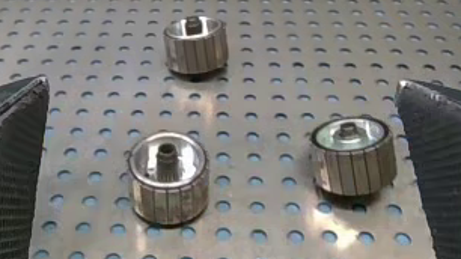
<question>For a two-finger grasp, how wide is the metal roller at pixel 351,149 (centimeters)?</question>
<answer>3.5 cm</answer>
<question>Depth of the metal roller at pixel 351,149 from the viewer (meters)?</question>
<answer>0.253 m</answer>
